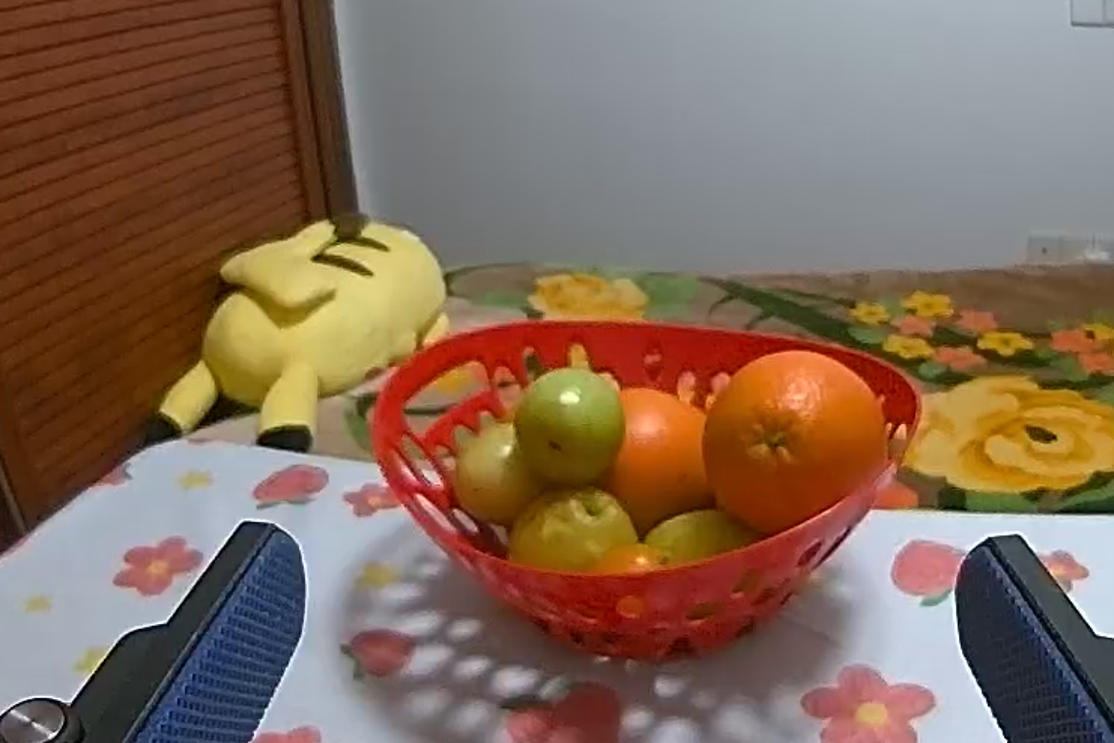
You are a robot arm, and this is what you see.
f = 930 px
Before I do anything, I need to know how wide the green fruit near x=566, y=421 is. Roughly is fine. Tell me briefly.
Just about 2 inches.
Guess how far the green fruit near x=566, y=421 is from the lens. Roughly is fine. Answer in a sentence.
The camera is 15 inches from the green fruit near x=566, y=421.
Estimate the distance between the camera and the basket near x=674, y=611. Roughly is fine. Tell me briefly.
13 inches or so.
